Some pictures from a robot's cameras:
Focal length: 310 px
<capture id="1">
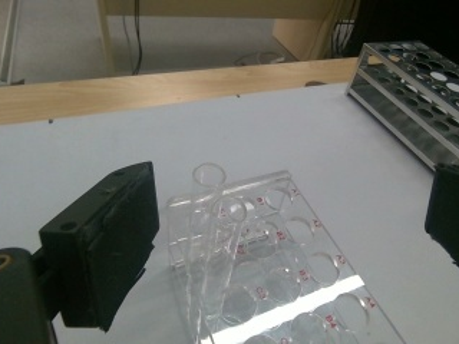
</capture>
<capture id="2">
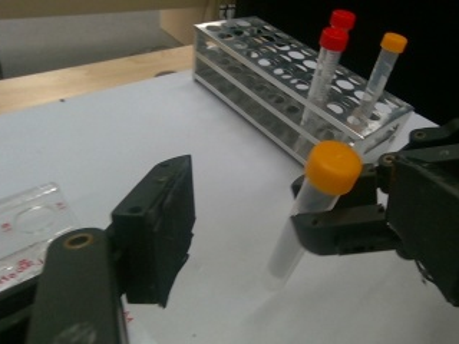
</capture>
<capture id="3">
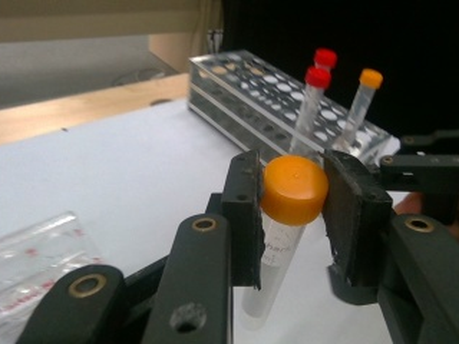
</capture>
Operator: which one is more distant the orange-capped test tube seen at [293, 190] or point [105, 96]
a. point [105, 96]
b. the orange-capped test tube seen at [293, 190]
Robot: a
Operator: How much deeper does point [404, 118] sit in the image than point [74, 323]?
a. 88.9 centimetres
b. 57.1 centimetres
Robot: a
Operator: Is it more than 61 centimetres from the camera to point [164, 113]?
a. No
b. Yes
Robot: a
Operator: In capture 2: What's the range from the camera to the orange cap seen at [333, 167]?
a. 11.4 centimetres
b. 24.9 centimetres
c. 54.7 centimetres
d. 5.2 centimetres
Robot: a
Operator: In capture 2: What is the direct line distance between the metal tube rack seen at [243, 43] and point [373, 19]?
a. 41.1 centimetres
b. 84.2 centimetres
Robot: b
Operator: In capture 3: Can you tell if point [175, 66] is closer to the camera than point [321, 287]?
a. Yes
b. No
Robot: b
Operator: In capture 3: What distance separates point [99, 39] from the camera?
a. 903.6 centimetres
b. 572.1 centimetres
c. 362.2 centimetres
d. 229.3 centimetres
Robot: d
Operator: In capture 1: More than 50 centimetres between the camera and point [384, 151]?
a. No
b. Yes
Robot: a
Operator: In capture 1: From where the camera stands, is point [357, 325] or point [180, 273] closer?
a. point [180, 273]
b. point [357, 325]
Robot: b
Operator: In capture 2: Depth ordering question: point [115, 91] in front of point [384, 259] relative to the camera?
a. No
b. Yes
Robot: a
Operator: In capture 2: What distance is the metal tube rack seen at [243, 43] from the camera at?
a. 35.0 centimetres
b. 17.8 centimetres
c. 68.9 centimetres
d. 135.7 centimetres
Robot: a
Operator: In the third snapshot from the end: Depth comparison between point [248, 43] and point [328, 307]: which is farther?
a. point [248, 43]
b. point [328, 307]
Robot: a
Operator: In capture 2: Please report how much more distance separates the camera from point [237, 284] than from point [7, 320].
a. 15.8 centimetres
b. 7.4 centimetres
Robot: a
